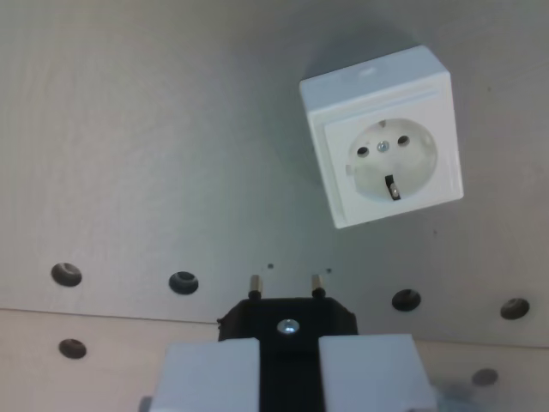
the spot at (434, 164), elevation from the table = 1.9 inches
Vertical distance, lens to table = 10.3 inches
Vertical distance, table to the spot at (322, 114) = 1.9 inches
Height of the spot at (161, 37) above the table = 0.0 inches
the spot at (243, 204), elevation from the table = 0.0 inches
